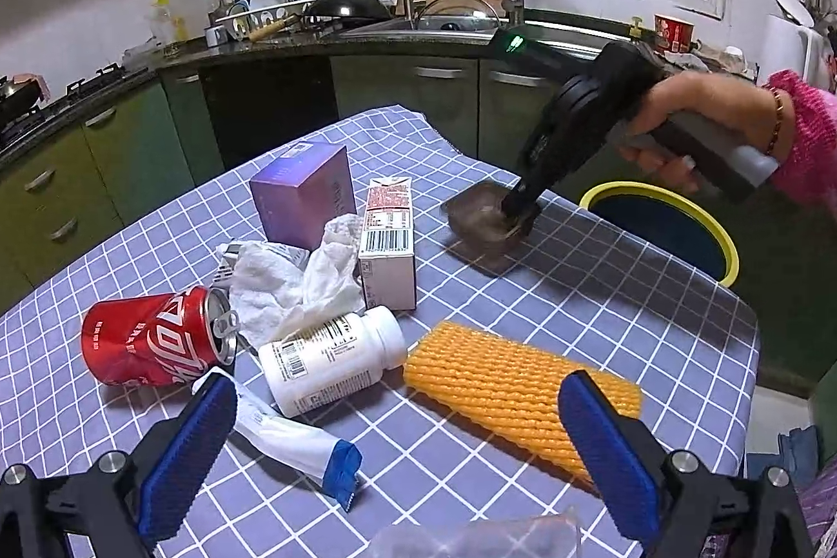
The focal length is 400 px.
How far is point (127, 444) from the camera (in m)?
0.21
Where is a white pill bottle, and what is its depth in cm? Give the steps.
Position in the image: (332, 360)
Edge pixels: (269, 385), (403, 335)
Size in the image = sqrt((403 - 269)^2 + (385 - 335)^2) = 143 px
Real size: about 8.3 cm
Distance = focal length * real size / size in the image = 400 * 8.3 / 143 = 23.2 cm
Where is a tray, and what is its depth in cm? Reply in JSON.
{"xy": [483, 231], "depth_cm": 32.1}
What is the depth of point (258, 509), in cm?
18.8
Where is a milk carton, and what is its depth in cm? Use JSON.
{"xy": [390, 238], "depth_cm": 27.8}
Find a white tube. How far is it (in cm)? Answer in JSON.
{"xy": [293, 441], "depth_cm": 19.2}
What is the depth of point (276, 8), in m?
1.12
